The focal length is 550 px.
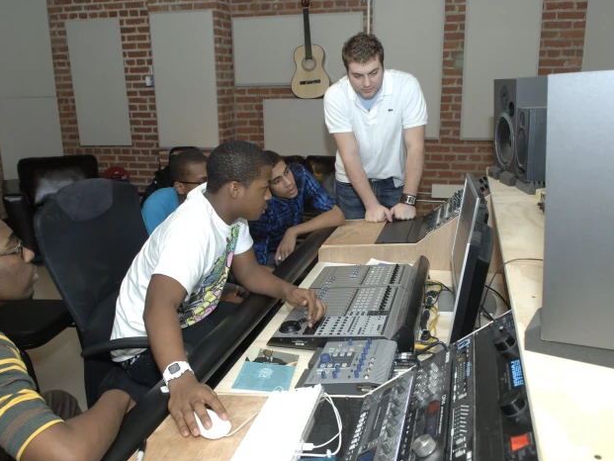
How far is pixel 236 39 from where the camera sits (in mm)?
5014

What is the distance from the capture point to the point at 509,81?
2325 millimetres

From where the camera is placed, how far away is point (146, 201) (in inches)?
108

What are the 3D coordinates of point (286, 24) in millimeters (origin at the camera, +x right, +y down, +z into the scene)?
(-182, -1821, 4867)

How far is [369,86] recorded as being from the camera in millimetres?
2529

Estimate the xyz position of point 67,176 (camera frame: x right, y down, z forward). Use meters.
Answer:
(-1.94, -0.44, 4.50)

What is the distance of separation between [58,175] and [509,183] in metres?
3.63

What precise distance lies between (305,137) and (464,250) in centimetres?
375

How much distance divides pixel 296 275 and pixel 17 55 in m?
4.69

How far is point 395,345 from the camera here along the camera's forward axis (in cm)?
128

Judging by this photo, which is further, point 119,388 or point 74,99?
point 74,99

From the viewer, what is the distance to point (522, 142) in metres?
2.10

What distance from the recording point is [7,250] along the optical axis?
4.16 feet

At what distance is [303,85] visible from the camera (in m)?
4.92

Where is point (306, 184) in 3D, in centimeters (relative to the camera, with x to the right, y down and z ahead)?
(0, -23, 273)

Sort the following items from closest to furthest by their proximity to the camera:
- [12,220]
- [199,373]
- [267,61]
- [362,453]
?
1. [362,453]
2. [199,373]
3. [12,220]
4. [267,61]

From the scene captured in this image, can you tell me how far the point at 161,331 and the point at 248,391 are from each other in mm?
260

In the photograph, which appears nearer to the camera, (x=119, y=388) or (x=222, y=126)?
(x=119, y=388)

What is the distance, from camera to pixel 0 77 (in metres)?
5.17

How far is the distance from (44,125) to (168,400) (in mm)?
5164

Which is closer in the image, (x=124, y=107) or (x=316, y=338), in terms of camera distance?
(x=316, y=338)

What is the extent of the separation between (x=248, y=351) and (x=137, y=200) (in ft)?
3.16

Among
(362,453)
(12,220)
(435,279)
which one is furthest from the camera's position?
(12,220)
